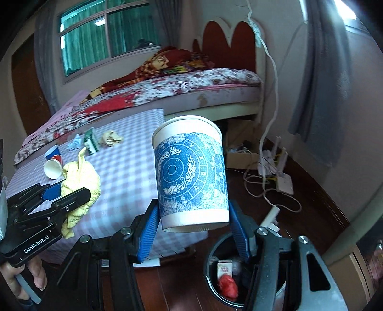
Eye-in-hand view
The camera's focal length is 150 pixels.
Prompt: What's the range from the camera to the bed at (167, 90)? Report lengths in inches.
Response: About 26.3 inches.

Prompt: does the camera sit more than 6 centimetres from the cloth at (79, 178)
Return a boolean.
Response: true

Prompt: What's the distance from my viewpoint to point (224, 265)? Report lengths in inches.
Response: Looks like 16.4 inches.

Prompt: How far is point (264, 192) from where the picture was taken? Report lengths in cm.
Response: Somewhere near 71.4 centimetres.

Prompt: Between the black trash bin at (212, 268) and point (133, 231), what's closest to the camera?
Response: Should be point (133, 231).

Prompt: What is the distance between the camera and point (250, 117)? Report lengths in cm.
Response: About 96.7 centimetres from the camera.

